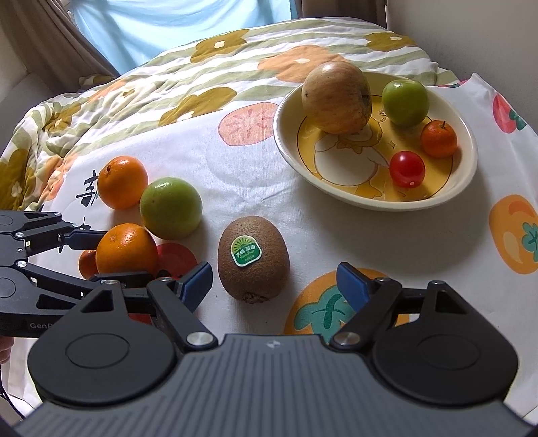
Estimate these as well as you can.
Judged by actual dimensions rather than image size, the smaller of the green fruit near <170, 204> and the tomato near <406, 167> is the tomato.
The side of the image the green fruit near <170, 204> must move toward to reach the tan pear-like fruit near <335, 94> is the right.
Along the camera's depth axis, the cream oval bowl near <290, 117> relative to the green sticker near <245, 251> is farther.
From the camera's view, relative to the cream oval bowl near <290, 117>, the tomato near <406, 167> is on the right.
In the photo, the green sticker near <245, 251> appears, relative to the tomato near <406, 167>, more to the left.
